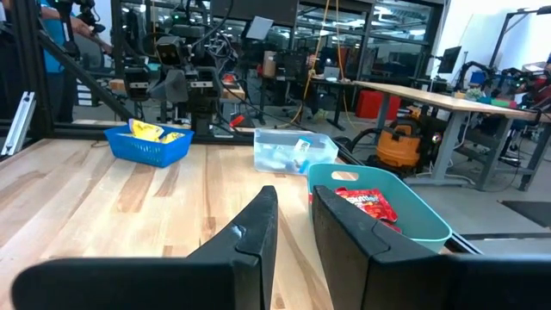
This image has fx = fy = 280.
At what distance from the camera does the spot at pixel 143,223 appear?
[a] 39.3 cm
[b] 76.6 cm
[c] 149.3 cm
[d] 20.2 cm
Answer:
a
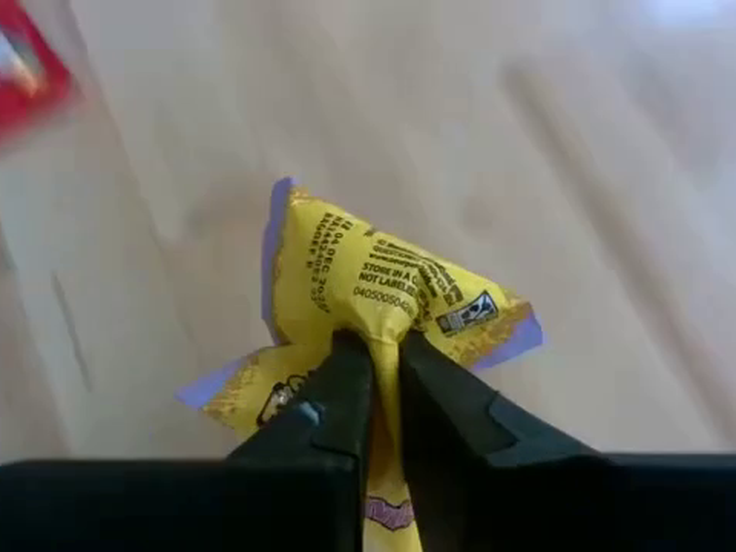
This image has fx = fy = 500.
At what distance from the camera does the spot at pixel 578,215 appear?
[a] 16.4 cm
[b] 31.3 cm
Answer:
a
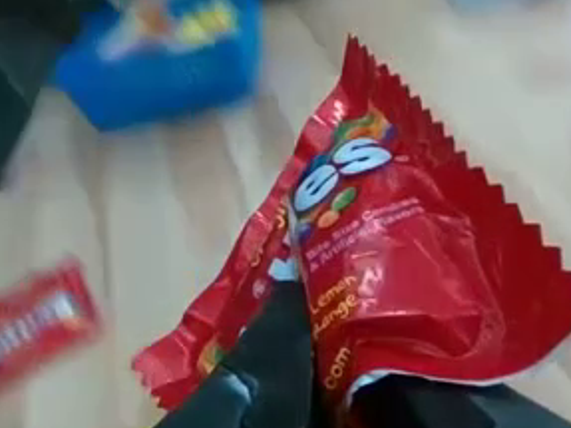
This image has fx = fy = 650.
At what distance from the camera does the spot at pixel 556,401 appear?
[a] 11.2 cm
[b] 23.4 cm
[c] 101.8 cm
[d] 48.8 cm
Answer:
b
